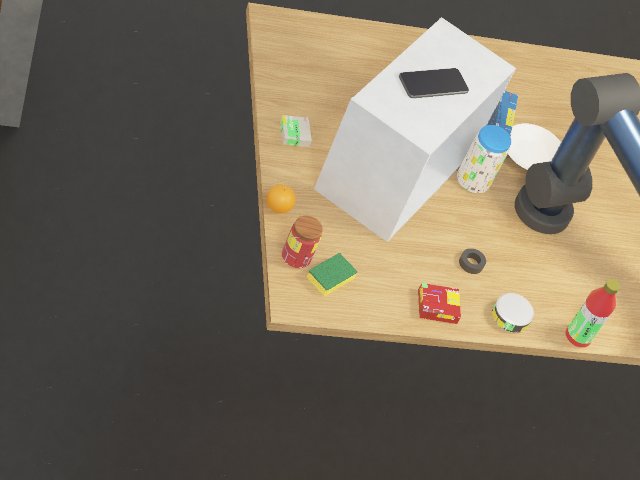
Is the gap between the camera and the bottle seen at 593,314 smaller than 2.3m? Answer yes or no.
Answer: no
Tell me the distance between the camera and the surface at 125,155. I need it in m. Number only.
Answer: 4.70
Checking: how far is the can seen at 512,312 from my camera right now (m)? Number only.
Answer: 3.41
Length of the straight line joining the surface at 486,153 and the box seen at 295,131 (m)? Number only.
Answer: 0.43
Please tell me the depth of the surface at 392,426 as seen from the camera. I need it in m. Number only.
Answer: 4.35
